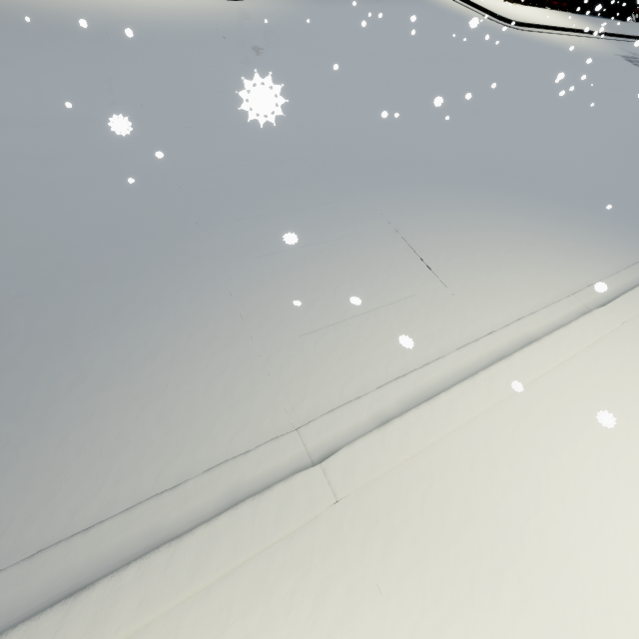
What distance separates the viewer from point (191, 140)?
5.88 m

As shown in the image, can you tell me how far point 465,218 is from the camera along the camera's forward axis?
237 inches

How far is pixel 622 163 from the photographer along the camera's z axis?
914 centimetres

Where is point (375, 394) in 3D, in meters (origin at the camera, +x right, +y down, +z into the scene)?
(0.62, 0.83, 3.53)

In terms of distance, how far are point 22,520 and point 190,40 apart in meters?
11.0

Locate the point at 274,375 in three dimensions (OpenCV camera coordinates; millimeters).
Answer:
(-500, 621, 3516)

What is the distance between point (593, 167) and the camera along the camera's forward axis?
28.2 ft

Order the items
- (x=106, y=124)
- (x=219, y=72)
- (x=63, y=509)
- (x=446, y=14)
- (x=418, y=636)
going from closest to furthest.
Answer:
(x=418, y=636)
(x=63, y=509)
(x=106, y=124)
(x=219, y=72)
(x=446, y=14)

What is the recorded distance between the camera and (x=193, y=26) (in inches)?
365

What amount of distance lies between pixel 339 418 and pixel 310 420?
0.31 m

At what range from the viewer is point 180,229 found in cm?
454

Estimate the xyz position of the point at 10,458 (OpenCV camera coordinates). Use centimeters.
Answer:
(-259, 117, 267)

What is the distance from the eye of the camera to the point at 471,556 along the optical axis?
8.65 ft

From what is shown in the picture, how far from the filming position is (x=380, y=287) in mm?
4594

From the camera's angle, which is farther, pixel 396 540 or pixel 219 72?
pixel 219 72

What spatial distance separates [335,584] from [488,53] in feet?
62.3

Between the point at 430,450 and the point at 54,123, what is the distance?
25.0 ft

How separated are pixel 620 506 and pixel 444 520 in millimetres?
1874

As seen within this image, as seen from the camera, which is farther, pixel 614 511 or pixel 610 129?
pixel 610 129

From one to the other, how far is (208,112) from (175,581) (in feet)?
24.9

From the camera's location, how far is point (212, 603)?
2.20m

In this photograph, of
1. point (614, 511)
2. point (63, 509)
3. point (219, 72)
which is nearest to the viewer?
point (63, 509)

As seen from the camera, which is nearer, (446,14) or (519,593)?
(519,593)
